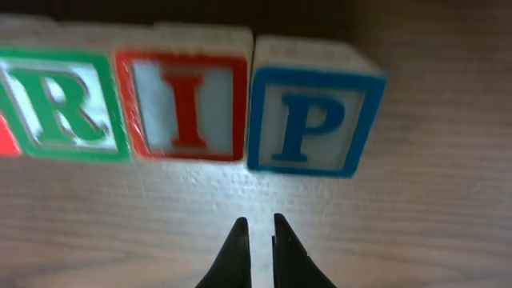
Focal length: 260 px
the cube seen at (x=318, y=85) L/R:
right
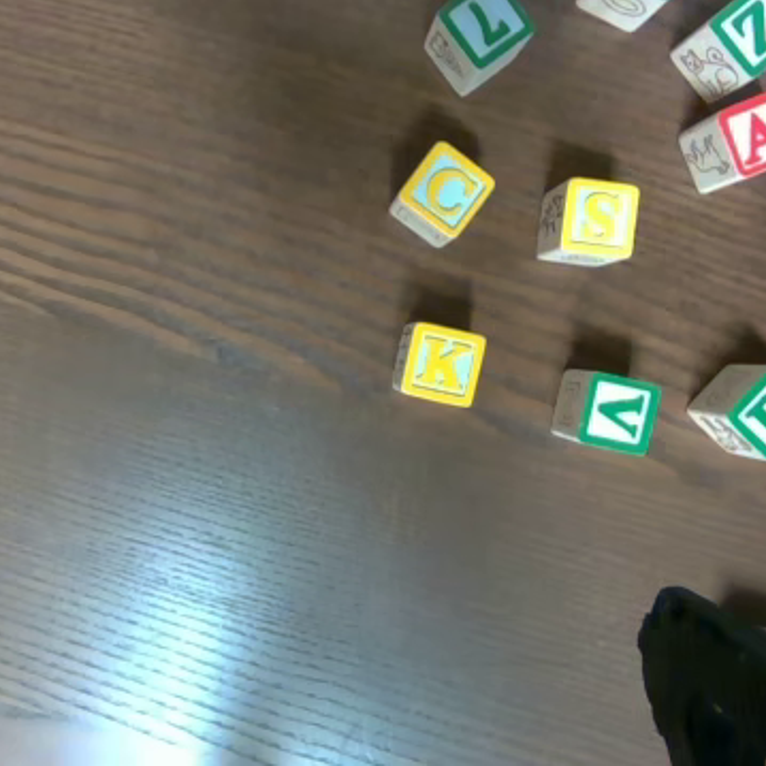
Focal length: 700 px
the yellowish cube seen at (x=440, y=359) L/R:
right
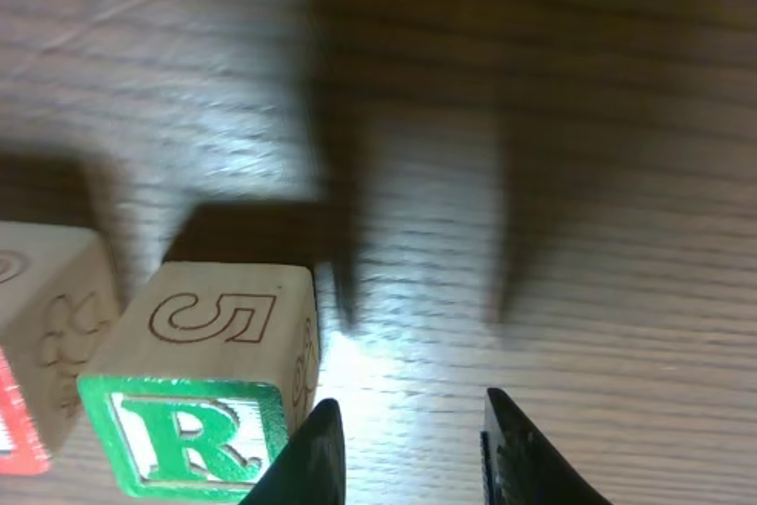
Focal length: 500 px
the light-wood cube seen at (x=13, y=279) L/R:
left
